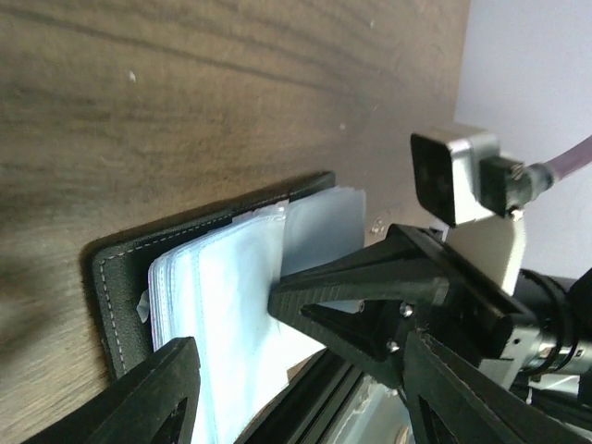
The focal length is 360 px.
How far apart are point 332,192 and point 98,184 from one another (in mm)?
119

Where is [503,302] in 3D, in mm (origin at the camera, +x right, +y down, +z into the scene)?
(88, 33, 155)

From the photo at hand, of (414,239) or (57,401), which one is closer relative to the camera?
(57,401)

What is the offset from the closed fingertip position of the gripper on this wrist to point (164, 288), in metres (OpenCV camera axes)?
(-0.043, -0.015, 0.018)

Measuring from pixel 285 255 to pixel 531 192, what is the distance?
0.110 meters

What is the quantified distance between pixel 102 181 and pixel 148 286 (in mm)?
36

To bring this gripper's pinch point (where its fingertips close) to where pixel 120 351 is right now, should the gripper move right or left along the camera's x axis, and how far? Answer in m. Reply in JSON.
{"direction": "left", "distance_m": 0.055}

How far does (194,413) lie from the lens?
0.093 meters

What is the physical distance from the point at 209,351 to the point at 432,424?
0.084m

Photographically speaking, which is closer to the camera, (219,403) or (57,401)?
(57,401)

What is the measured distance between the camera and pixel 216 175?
0.140 metres

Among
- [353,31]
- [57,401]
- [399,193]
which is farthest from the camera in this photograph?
[399,193]

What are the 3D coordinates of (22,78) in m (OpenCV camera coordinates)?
(-0.062, -0.033, 0.080)

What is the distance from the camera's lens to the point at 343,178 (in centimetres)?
24.9

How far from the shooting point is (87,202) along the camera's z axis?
0.320 feet

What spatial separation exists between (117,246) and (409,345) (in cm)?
8.6

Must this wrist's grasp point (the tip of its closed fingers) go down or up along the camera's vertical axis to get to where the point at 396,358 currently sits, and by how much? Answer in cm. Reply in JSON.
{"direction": "down", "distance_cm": 2.9}

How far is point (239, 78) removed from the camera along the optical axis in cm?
14.1

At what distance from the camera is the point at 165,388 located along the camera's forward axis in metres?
0.073

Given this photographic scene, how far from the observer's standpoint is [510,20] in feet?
1.957

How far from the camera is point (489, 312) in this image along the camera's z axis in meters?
0.154

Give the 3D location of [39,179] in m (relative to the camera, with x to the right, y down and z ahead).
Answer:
(-0.063, -0.011, 0.086)

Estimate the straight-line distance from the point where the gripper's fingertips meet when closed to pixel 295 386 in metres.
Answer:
0.180

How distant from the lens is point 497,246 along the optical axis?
6.57 inches

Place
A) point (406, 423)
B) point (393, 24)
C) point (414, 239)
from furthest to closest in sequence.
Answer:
1. point (406, 423)
2. point (393, 24)
3. point (414, 239)

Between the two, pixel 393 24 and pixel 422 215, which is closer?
pixel 393 24

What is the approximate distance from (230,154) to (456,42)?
52.9 cm
